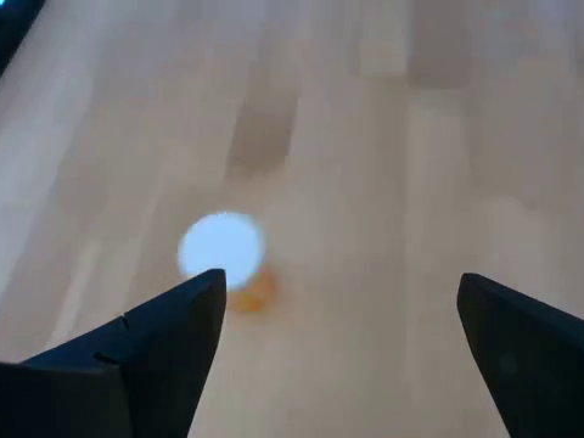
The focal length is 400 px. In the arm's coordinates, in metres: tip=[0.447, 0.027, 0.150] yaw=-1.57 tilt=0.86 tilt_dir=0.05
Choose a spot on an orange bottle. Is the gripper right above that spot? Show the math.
Orange bottle: at (253, 290)
Spot straight below the gripper: (339, 374)
Offset right in the image ≈ -0.050 m
Offset up in the image ≈ 0.042 m
Image right, in the arm's axes = (cos(yaw), sin(yaw)) = (cos(-1.57), sin(-1.57)) = (0.001, -1.000)
Image up, in the arm's axes = (-sin(yaw), cos(yaw)) = (1.000, 0.001)
Move = offset right × image right + offset up × image up = -0.050 × (0.001, -1.000) + 0.042 × (1.000, 0.001) = (0.042, 0.050) m
Goal = tip + move = (0.447, 0.027) + (0.042, 0.050) = (0.489, 0.077) m
Length of the move = √(0.042² + 0.050²) = 0.065 m
Lined up (within 0.02 m)? 0.065 ≥ 0.02, so no
